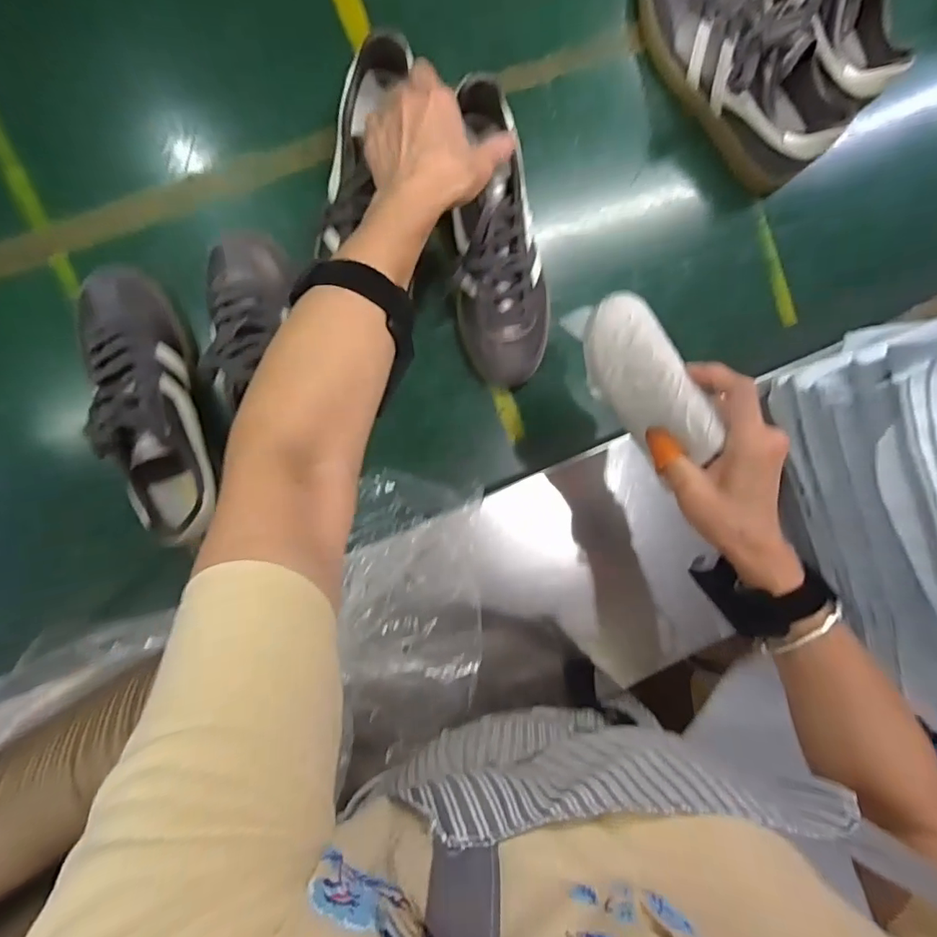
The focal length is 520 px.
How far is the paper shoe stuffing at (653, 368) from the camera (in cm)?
39.4
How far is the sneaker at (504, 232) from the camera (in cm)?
49.3
